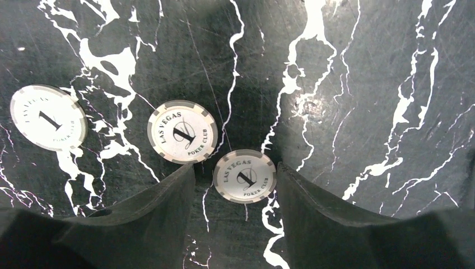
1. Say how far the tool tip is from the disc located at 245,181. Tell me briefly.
The distance from the fingertips to the disc located at 245,181 is 1.2 cm.
